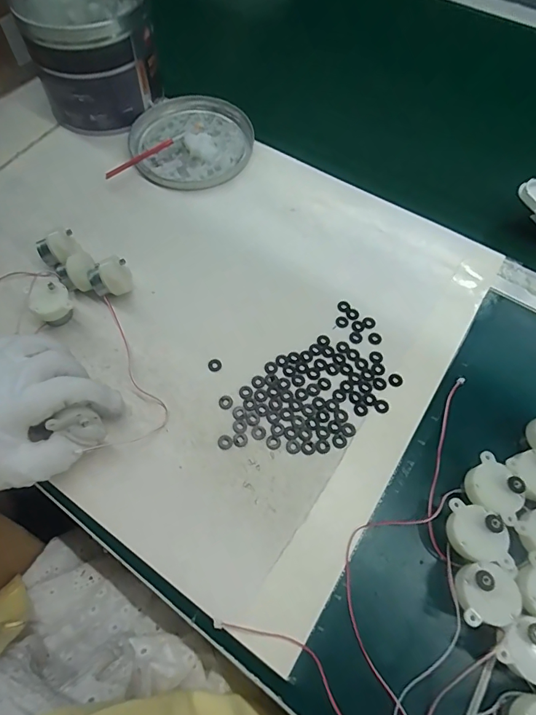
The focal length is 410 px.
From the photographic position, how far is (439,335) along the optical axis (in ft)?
1.15

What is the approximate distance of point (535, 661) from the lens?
0.775 feet

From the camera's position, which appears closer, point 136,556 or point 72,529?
point 136,556

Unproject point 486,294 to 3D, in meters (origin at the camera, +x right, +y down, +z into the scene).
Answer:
(0.188, -0.054, 0.371)

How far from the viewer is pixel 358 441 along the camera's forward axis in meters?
0.31

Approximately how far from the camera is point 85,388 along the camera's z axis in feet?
0.89

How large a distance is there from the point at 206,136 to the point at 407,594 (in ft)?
1.46

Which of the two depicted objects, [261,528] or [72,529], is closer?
[261,528]

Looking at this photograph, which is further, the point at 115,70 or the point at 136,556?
the point at 115,70

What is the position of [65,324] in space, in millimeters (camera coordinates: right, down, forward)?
(-172, -27, 329)

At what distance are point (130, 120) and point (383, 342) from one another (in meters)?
0.35

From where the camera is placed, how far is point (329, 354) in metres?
0.34

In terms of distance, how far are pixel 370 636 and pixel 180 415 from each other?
7.37 inches

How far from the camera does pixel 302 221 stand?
399mm

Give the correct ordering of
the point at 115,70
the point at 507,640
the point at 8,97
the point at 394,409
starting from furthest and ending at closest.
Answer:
the point at 8,97
the point at 115,70
the point at 394,409
the point at 507,640

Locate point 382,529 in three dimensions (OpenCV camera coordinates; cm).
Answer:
(7.6, 11.6, 28.1)

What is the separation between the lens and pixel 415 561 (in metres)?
0.28

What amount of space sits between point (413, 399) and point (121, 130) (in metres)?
0.40

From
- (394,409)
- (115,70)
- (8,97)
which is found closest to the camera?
(394,409)

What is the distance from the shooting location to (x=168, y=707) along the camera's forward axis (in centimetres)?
26.0

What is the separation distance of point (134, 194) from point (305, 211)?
0.17 metres

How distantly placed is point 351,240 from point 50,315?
0.900 ft

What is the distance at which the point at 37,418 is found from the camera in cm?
25.4
